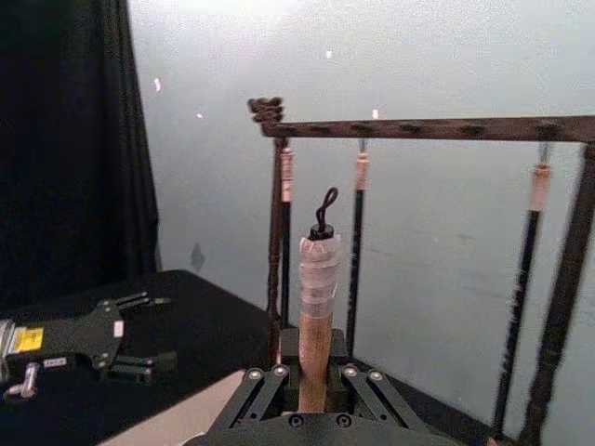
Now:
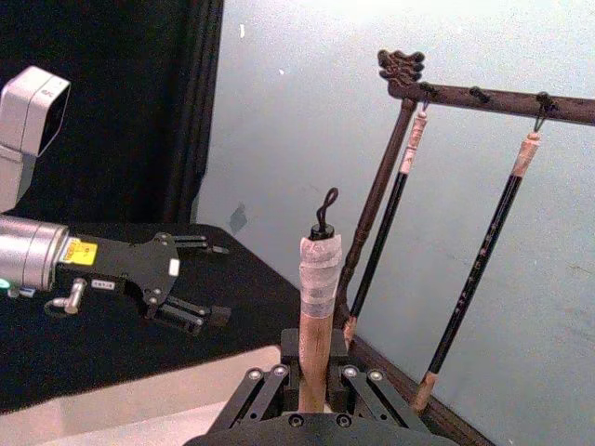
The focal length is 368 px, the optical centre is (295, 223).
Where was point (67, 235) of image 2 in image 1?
[13, 327]
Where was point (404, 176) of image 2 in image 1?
[288, 204]
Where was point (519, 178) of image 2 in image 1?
[362, 191]
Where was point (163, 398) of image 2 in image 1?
out of view
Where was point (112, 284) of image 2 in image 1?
[63, 360]
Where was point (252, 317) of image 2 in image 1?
[217, 349]
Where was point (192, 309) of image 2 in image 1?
[140, 362]
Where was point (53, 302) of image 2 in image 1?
[9, 391]
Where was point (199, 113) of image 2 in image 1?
[137, 168]
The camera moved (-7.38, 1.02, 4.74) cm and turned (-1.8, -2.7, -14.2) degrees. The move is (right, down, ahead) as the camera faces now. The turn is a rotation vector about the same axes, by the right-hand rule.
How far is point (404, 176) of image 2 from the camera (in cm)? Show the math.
In image 1: (288, 204)
Lens distortion: small
With the camera's turn undone = (288, 204) rotated by (1.8, 2.7, 14.2) degrees = (311, 193)
Shift in x = 311 - 404 = -93 px
Pixels from centre = 311 - 295 = 16 px
Depth = (focal length * move right - pixels from centre * move ahead) / shift = (368 * (-7.38) - 16 * 4.74) / (-93) = (-2715.84 - 75.84) / (-93) = -2791.68 / (-93) = 30.0 cm
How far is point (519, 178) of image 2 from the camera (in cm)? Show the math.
In image 1: (362, 191)
Lens distortion: small
With the camera's turn undone = (362, 191) rotated by (1.8, 2.7, 14.2) degrees = (387, 199)
Shift in x = 387 - 519 = -132 px
Pixels from centre = 387 - 295 = 92 px
Depth = (focal length * move right - pixels from centre * move ahead) / shift = (368 * (-7.38) - 92 * 4.74) / (-132) = (-2715.84 - 436.08) / (-132) = -3151.92 / (-132) = 23.9 cm
